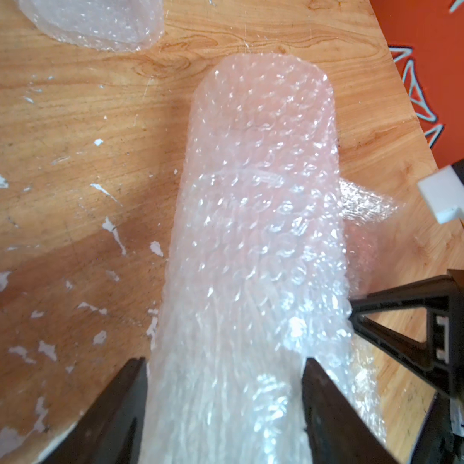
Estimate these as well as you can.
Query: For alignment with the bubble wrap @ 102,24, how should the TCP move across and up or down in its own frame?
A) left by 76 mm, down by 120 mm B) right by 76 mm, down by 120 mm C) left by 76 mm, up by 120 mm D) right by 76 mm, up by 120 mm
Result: C
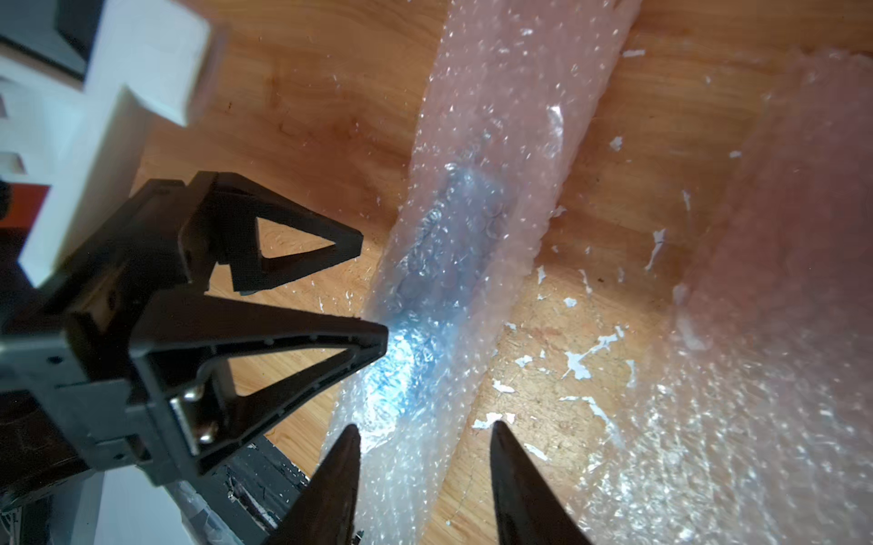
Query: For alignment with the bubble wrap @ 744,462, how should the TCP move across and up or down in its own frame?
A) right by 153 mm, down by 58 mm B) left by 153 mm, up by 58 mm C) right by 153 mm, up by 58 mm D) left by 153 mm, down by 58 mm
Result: A
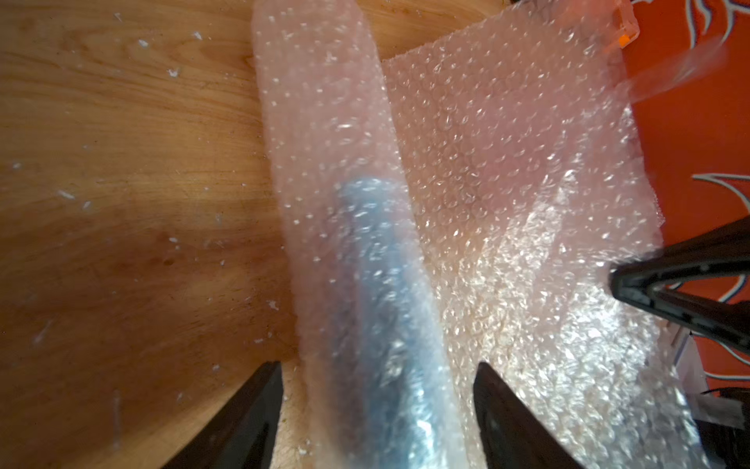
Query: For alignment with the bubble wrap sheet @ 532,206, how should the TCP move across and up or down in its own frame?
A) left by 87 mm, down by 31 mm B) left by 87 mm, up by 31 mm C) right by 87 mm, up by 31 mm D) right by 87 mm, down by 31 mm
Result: C
